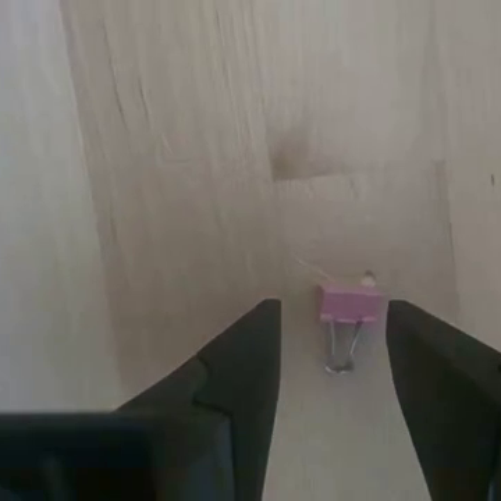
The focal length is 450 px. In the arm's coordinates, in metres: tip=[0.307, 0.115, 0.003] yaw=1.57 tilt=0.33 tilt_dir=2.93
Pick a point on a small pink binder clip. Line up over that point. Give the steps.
Small pink binder clip: at (350, 306)
Where the gripper would land: (332, 316)
Offset right in the image ~ 0.005 m
Offset up in the image ~ 0.002 m
Image right, in the arm's axes = (cos(yaw), sin(yaw)) = (cos(1.57), sin(1.57)) = (0.001, 1.000)
Image up, in the arm's axes = (-sin(yaw), cos(yaw)) = (-1.000, 0.001)
Move = offset right * image right + offset up * image up = 0.005 * (0.001, 1.000) + 0.002 * (-1.000, 0.001) = (-0.002, 0.005) m
Target = tip + move = (0.307, 0.115) + (-0.002, 0.005) = (0.305, 0.120) m
Distance to move = sqrt((-0.002)**2 + 0.005**2) = 0.005 m
Lined up before moving (within 0.02 m)? 0.005 < 0.02, so yes
